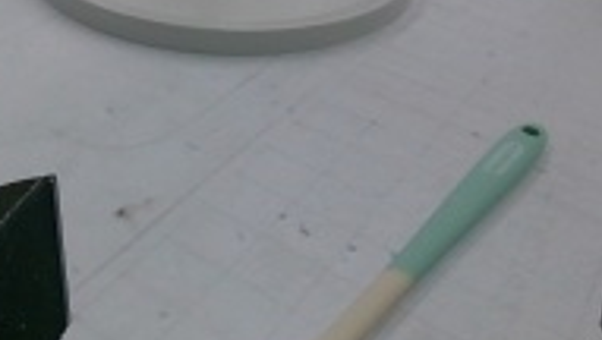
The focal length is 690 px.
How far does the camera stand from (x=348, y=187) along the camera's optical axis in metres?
0.242

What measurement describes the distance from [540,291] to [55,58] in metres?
0.210

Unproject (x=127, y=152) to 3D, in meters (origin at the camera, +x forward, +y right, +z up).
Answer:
(0.243, -0.062, 0.006)

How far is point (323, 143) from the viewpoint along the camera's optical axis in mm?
260

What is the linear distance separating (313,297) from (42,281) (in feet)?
0.393

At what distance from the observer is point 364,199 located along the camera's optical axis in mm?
238

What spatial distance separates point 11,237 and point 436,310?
14.7cm

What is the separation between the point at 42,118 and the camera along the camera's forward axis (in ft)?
0.830

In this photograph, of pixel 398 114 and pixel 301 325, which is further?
pixel 398 114

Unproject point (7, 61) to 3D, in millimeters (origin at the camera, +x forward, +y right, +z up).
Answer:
(280, -123, 45)

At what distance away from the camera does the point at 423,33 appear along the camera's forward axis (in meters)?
0.339

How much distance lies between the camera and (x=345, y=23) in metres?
0.317

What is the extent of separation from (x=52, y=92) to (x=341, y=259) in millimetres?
136

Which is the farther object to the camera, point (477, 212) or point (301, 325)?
point (477, 212)

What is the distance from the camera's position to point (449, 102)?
0.292m

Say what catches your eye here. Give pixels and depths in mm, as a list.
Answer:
- brush (341,338): 189 mm

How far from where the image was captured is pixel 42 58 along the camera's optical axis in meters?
0.284

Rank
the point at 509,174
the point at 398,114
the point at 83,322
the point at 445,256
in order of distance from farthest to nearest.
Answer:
1. the point at 398,114
2. the point at 509,174
3. the point at 445,256
4. the point at 83,322
